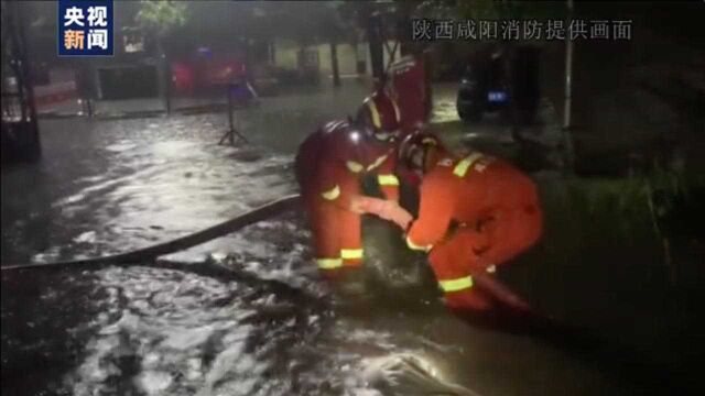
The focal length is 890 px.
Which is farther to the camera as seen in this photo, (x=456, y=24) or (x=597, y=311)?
(x=597, y=311)

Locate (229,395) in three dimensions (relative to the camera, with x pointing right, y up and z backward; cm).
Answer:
(-65, -104, -469)

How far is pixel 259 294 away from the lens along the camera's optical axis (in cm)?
662

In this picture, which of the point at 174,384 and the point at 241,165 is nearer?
the point at 174,384

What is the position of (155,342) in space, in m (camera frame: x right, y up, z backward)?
(-1.26, -0.93, -5.68)

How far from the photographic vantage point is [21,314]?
21.4 feet

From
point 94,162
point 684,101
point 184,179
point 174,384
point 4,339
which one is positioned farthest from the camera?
point 94,162

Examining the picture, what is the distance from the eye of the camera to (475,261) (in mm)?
5004

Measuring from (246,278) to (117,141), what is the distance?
10182mm

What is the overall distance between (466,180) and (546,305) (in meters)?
0.99

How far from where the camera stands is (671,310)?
13.4 ft

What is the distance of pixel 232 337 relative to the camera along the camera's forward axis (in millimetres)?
5680

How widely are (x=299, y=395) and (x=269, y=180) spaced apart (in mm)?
6895

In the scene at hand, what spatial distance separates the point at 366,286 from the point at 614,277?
1855 millimetres

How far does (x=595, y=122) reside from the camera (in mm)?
4836

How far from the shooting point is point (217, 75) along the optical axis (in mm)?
16375

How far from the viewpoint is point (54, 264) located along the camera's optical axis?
7.69 m

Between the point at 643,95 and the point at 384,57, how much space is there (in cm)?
242

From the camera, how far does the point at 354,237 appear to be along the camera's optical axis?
620 cm

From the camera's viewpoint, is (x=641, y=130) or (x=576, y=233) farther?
(x=576, y=233)

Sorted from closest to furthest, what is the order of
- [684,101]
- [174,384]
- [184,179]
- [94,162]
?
[684,101]
[174,384]
[184,179]
[94,162]

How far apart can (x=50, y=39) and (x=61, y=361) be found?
7.45 feet

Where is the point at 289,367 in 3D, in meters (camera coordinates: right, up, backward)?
(-0.36, -0.97, -5.05)
